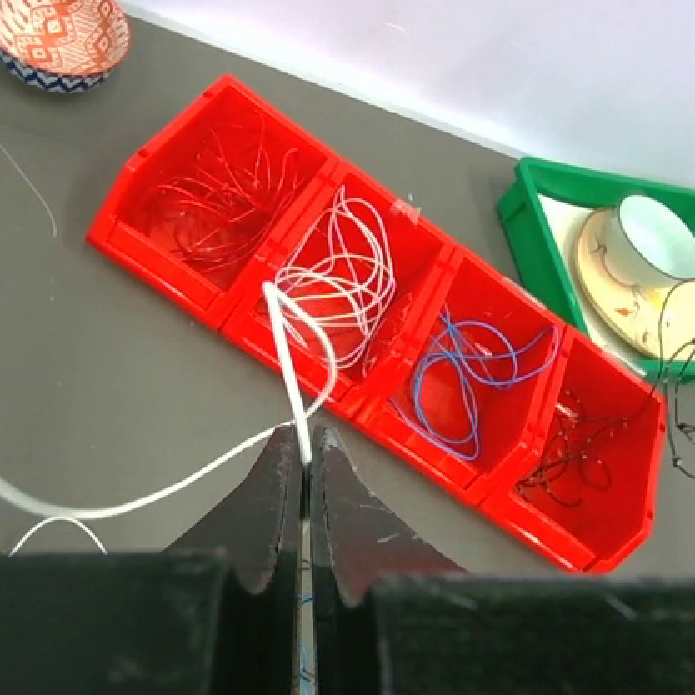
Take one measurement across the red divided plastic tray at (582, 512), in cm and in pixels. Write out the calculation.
Actual size: about 48.2 cm
Opposite edges: (143, 147), (653, 504)
Apparent size = sqrt((653 - 143)^2 + (504 - 147)^2) = 623 px
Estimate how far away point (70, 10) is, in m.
0.556
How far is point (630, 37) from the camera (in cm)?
67.9
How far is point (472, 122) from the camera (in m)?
0.769
